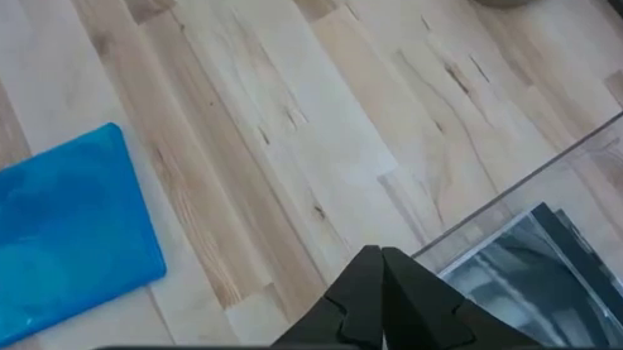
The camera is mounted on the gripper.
> Which of the surface at 106,20 or the surface at 192,263 is the shorter distance from the camera?
the surface at 192,263
> please estimate depth for the surface at 338,13
about 0.365 m
> Quick one: depth of the surface at 528,102?
about 0.324 m
> Camera distance of the surface at 364,53?
about 0.353 m
> Roughly how far is the surface at 192,263 from the surface at 106,20 in the actual scene?
about 0.240 m
